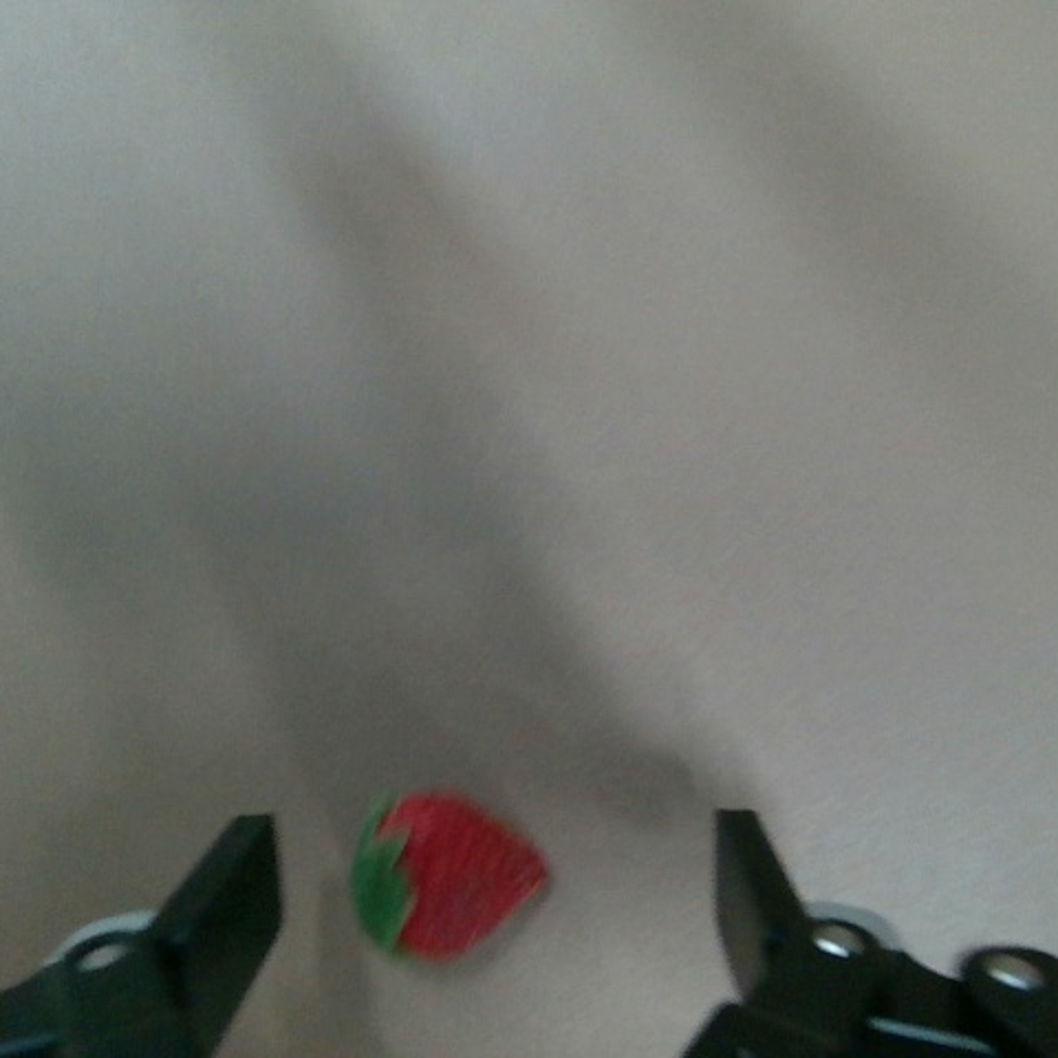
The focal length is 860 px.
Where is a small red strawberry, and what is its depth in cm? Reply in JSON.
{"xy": [444, 871], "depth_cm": 17.5}
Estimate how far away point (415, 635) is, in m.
0.196
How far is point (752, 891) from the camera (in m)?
0.124
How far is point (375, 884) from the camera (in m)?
0.176
